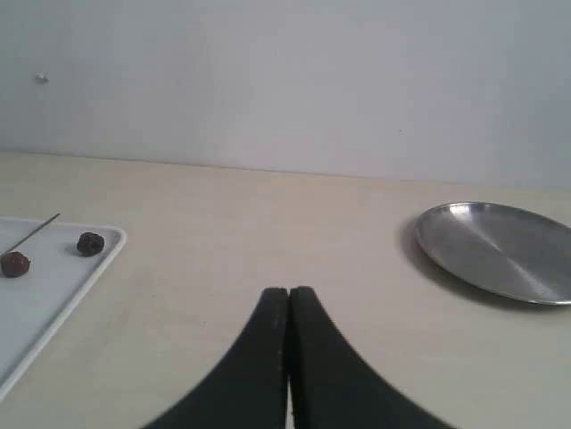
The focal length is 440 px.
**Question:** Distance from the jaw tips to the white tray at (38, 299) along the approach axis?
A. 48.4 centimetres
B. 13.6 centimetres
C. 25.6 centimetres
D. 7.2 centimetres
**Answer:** C

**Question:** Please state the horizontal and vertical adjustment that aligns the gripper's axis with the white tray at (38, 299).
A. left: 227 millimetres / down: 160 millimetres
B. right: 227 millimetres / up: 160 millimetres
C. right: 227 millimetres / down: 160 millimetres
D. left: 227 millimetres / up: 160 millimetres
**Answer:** A

